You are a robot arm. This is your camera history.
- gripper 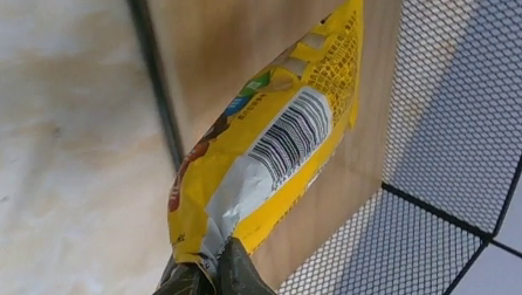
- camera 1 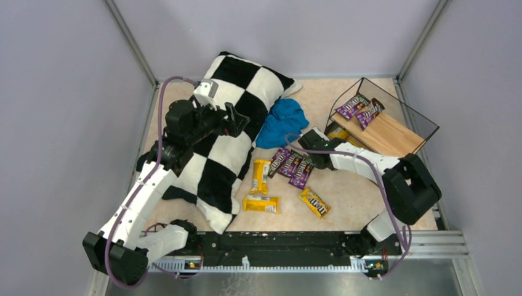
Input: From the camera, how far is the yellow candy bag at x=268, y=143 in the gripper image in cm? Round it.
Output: Approx. 14 centimeters.
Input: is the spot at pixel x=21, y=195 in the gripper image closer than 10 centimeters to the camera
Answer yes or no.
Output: No.
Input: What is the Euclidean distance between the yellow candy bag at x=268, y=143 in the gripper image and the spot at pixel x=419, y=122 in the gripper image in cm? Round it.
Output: Approx. 29 centimeters.
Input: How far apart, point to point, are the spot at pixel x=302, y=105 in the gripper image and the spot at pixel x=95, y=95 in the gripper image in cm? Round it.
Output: Approx. 8 centimeters.
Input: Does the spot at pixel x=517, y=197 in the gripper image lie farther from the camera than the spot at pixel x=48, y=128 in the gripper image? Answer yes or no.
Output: Yes.
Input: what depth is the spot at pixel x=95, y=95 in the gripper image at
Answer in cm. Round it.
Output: Approx. 18 centimeters.
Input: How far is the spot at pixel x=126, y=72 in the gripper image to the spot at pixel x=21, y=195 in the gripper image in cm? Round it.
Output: Approx. 6 centimeters.
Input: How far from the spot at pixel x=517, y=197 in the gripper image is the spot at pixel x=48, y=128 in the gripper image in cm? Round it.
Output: Approx. 40 centimeters.
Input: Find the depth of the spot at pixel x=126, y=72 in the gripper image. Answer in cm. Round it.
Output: Approx. 18 centimeters.
